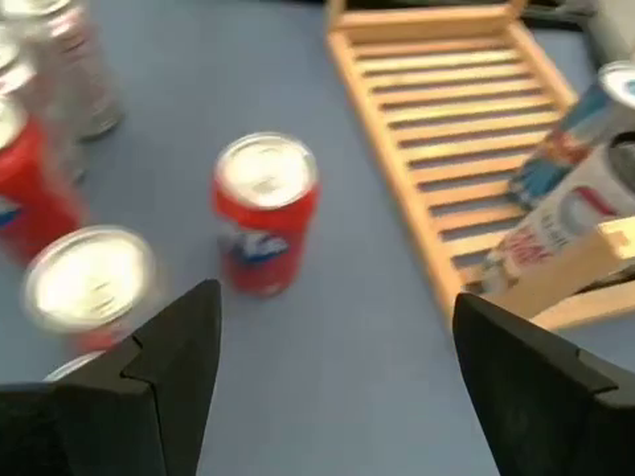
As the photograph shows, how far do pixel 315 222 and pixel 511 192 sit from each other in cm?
19.3

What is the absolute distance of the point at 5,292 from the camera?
0.31 meters

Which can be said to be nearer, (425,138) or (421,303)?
(421,303)

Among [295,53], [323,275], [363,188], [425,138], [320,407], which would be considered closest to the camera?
[320,407]

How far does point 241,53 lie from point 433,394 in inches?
15.51

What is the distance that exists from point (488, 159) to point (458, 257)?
0.430 ft

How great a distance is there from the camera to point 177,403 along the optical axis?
6.0 centimetres

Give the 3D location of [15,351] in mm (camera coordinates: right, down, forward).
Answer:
(-208, 78, 290)

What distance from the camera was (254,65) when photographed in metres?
0.47

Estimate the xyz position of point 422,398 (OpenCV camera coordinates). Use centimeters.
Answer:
(7.6, 11.6, 31.4)

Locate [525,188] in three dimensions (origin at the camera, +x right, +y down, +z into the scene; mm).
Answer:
(191, -46, 401)

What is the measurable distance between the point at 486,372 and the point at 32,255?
0.32 meters

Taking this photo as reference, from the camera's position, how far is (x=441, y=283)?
0.35 meters

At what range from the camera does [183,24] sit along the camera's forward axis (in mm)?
487

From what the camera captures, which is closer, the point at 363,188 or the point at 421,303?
the point at 421,303

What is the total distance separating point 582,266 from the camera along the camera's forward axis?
0.22 metres

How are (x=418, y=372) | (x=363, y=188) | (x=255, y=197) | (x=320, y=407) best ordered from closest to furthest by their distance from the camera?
(x=255, y=197)
(x=320, y=407)
(x=418, y=372)
(x=363, y=188)

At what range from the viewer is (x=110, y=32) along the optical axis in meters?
0.46

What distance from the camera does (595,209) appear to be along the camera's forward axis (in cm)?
25.3

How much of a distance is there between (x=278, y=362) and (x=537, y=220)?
208 millimetres

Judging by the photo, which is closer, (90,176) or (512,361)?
(512,361)

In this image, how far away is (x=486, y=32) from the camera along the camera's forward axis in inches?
21.70

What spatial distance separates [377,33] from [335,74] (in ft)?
0.26
